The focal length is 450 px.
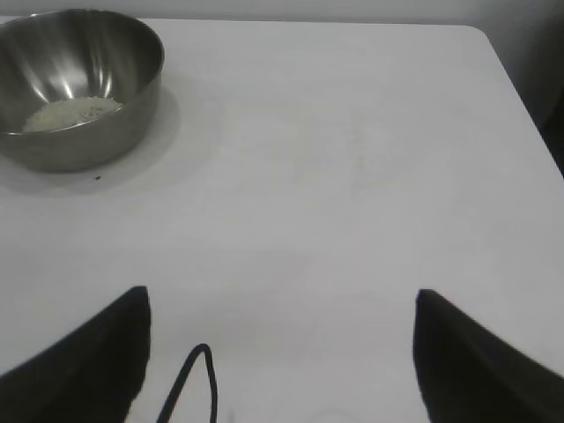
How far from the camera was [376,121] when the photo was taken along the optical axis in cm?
52.4

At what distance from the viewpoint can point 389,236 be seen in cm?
41.4

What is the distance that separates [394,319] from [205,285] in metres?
0.156

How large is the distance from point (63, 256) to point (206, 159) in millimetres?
166

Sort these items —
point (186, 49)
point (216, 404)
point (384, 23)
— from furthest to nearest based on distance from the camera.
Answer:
point (384, 23)
point (186, 49)
point (216, 404)

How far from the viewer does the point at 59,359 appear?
84mm

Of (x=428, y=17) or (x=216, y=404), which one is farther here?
(x=428, y=17)

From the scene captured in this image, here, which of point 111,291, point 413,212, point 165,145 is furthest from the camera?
point 165,145

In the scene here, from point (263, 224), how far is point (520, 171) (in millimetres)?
273

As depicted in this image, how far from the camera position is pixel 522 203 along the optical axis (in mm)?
442

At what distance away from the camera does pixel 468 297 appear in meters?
0.374

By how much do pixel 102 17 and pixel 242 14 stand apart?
0.256 m

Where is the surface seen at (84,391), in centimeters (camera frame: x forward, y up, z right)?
(7.8, -3.2, -3.4)

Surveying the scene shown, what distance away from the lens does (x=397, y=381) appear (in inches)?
12.94

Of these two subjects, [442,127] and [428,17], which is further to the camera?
[428,17]

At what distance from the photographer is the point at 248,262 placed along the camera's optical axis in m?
0.395

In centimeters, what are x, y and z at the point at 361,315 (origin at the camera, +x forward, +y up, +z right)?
(36.2, -9.1, 6.1)

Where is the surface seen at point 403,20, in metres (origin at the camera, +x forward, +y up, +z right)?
(0.703, 0.280, 0.183)

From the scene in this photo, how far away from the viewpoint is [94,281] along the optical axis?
15.04 inches

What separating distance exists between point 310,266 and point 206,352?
111mm

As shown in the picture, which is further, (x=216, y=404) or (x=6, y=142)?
(x=6, y=142)

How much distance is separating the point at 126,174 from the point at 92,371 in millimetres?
407

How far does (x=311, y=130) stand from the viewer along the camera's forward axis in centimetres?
51.2
